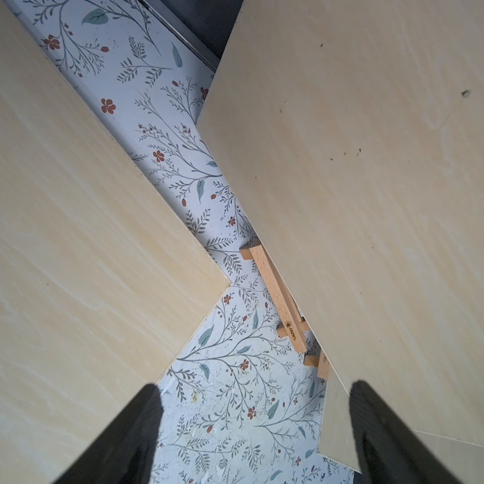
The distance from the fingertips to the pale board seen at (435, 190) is 17 cm.
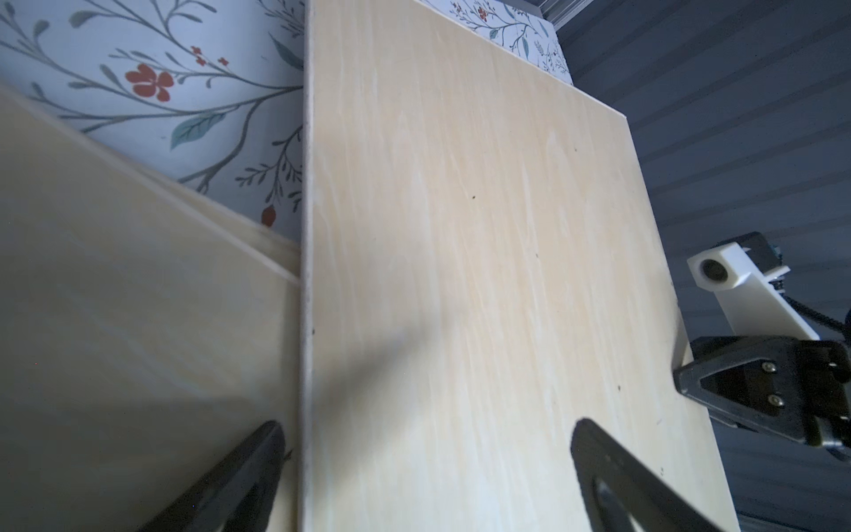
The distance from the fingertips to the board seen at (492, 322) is 7 cm.
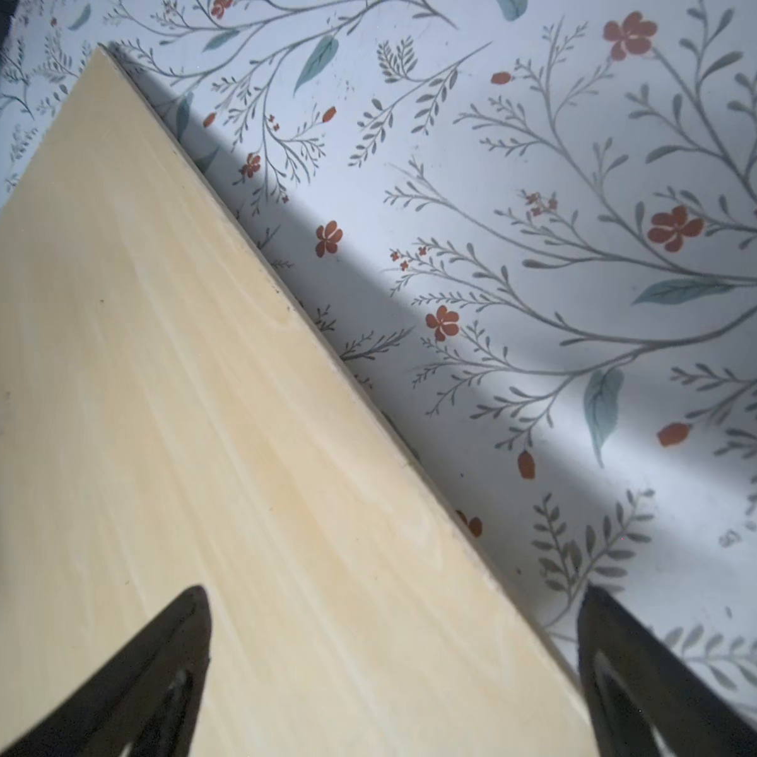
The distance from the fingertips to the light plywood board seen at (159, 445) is 15 cm.
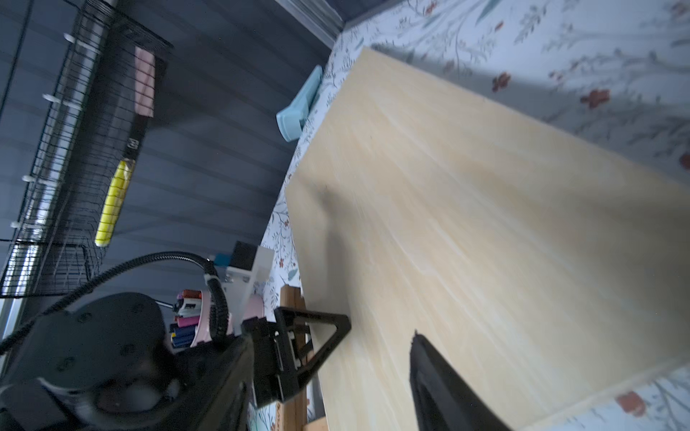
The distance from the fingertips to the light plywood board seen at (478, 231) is 13 cm.
